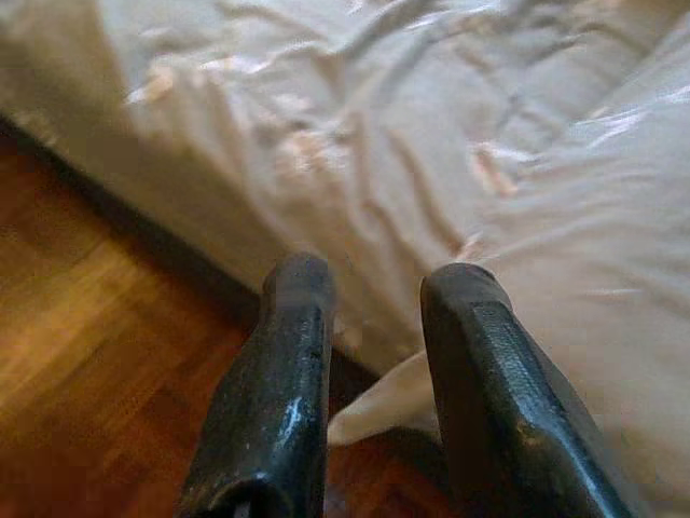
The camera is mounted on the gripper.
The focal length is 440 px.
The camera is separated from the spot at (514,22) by 49.7 cm.
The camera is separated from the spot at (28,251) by 77.5 cm.
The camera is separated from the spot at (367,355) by 44.1 cm.
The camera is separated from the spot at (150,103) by 39.3 cm.
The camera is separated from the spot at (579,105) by 46.6 cm.
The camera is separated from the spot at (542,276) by 26.5 cm.
